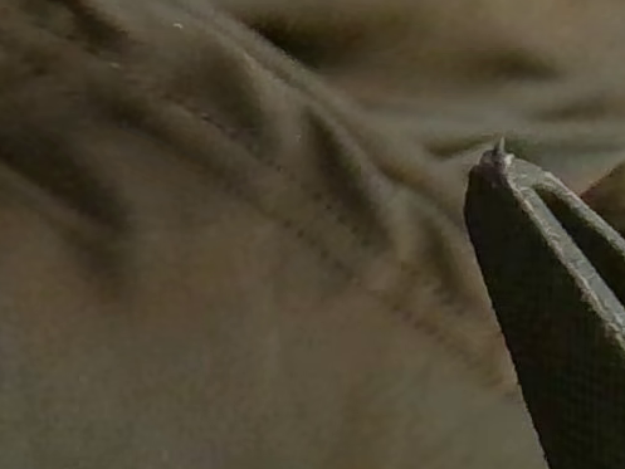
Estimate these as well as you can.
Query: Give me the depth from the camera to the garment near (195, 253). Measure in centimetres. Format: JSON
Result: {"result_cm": 14.6}
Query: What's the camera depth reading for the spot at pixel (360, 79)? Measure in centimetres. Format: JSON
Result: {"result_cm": 16.7}
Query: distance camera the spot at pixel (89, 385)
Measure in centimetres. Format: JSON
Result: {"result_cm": 14.2}
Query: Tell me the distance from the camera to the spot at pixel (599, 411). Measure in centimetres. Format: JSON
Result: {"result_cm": 9.6}
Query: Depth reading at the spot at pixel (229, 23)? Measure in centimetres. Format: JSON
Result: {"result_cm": 13.8}
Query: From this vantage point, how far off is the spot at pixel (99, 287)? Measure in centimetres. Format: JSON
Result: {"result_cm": 14.1}
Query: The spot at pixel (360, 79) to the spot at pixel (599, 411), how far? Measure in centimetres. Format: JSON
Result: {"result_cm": 8.8}
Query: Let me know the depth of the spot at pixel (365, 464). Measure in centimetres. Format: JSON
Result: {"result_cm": 17.4}
